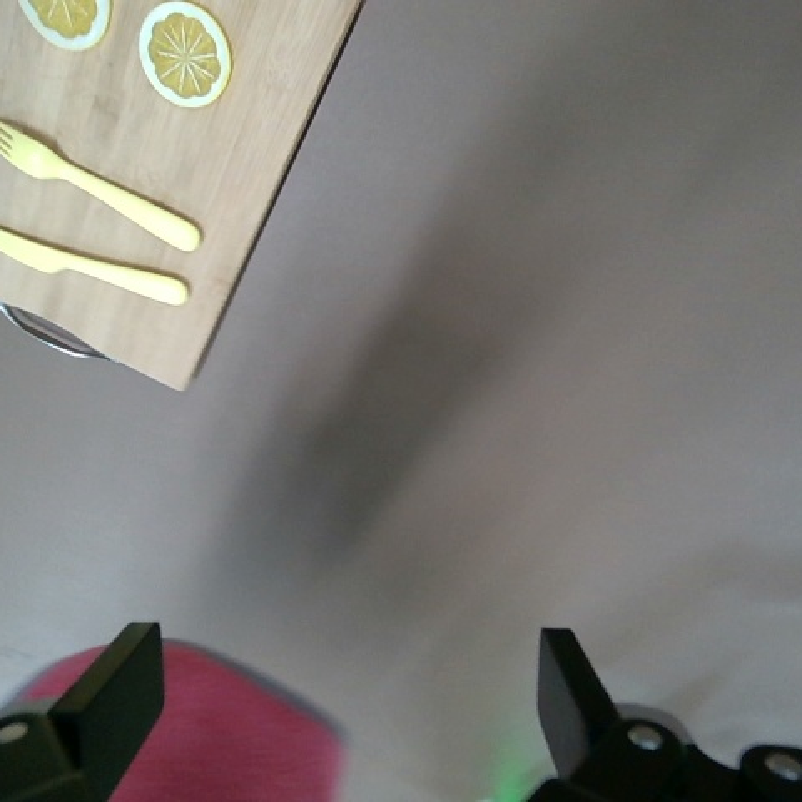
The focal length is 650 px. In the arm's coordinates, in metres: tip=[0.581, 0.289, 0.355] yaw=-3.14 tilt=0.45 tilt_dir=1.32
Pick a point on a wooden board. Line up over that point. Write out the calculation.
Wooden board: pixel (214, 162)
Where the gripper would land: (436, 231)
Error right in the picture ≈ -0.153 m
Error up in the picture ≈ 0.047 m
Picture right, in the arm's axes = (cos(yaw), sin(yaw)) = (cos(-3.14), sin(-3.14)) = (-1.000, -0.002)
Picture up, in the arm's axes = (-sin(yaw), cos(yaw)) = (0.002, -1.000)
Move = error right × picture right + error up × picture up = -0.153 × (-1.000, -0.002) + 0.047 × (0.002, -1.000) = (0.153, -0.047) m
Target = tip + move = (0.581, 0.289) + (0.153, -0.047) = (0.734, 0.242) m
Distance to move = √(0.153² + (-0.047)²) = 0.160 m
Lined up already (within 0.02 m)? 0.160 ≥ 0.02, so no
